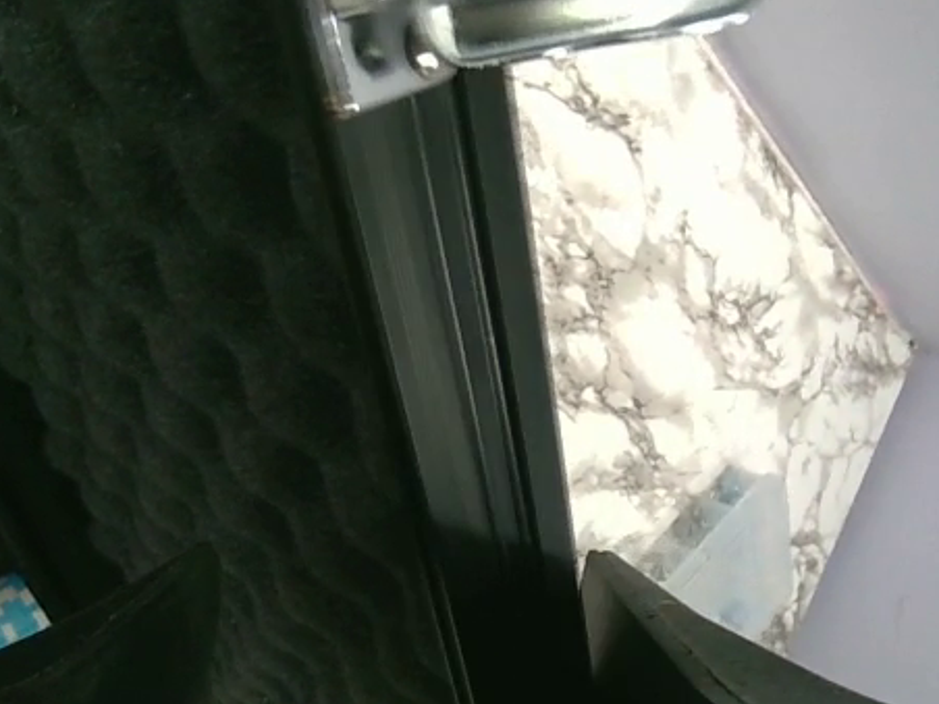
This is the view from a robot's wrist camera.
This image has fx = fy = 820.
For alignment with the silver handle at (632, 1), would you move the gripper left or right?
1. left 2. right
2. right
